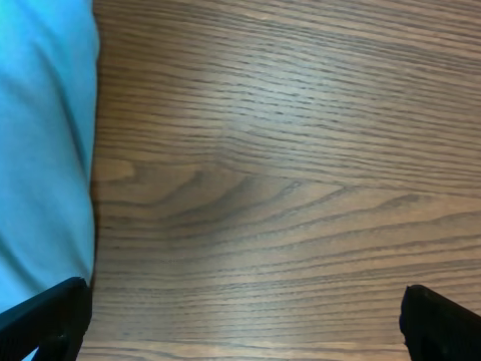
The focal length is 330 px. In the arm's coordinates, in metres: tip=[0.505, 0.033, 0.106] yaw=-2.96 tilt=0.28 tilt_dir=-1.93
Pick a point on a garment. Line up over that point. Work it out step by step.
Garment: pixel (12, 48)
Spot straight below the gripper: (221, 197)
Gap right in the image ≈ -0.101 m
Gap up in the image ≈ 0.082 m
Image right, in the arm's axes = (cos(yaw), sin(yaw)) = (cos(-2.96), sin(-2.96)) = (-0.984, -0.181)
Image up, in the arm's axes = (-sin(yaw), cos(yaw)) = (0.181, -0.984)
Move = gap right * image right + gap up * image up = -0.101 * (-0.984, -0.181) + 0.082 * (0.181, -0.984) = (0.114, -0.062) m
Goal = tip + move = (0.505, 0.033) + (0.114, -0.062) = (0.619, -0.029) m
Length of the move = sqrt(0.114^2 + (-0.062)^2) = 0.130 m
Lined up before moving (within 0.02 m)? 0.130 >= 0.02, so no
